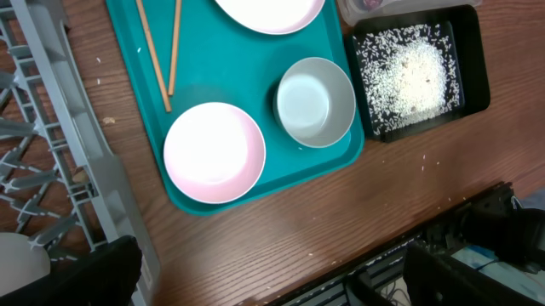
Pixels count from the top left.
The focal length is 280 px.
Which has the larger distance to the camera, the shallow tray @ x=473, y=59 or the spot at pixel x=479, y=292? The shallow tray @ x=473, y=59
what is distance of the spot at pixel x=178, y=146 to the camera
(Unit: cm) About 31.7 cm
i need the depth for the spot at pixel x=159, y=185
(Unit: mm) About 353 mm
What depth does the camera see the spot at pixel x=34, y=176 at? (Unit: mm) About 274 mm
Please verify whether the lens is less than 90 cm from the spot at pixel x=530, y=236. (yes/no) Yes
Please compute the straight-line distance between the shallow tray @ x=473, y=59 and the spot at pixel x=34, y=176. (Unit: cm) About 68.2 cm
